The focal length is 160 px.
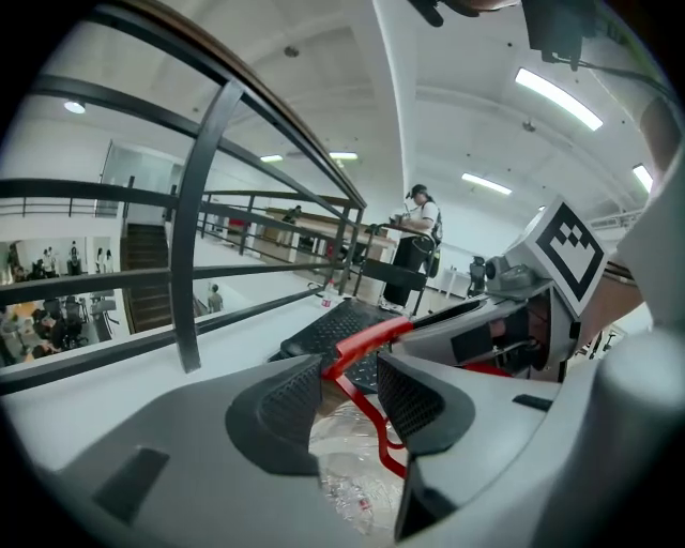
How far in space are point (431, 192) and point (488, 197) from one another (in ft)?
5.83

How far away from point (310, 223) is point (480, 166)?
4208 millimetres

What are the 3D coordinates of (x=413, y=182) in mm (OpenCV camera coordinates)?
(2060, -2908, 4541)

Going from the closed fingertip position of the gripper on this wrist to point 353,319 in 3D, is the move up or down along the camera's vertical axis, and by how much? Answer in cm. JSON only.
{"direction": "down", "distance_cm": 21.2}

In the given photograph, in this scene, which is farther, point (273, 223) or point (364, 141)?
point (364, 141)

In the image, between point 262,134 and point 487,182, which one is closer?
point 487,182

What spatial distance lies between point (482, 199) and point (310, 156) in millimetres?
5455

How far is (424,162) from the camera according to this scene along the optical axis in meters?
3.53

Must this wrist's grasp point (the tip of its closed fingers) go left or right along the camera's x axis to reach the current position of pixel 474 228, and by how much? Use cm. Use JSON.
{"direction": "right", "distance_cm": 371.5}

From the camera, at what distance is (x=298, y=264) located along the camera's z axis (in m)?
0.81

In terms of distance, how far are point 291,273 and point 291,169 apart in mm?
5720

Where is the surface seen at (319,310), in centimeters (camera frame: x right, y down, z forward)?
(-20.0, 25.5, 109.7)

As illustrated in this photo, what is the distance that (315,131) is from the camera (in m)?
3.40

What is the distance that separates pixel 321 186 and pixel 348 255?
4937 millimetres

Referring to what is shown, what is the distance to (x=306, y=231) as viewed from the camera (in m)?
0.78

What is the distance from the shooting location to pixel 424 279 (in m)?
1.15

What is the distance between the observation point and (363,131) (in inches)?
120.90

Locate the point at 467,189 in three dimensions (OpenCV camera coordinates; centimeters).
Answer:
(348.1, -247.8, 382.5)

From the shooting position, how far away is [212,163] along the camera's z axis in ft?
12.32

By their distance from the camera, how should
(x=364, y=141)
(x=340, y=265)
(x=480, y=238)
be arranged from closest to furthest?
(x=340, y=265)
(x=364, y=141)
(x=480, y=238)

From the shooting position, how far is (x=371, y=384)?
18.00 inches

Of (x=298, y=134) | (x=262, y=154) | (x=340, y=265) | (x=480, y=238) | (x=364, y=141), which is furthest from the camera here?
(x=262, y=154)

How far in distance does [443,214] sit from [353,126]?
3400 millimetres

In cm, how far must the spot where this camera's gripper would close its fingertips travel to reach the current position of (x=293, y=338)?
57.0

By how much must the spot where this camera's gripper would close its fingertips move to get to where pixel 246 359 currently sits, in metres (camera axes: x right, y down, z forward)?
(-0.389, 0.265, 0.399)

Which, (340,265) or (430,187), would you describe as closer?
(340,265)

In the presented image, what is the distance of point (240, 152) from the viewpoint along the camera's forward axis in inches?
13.52
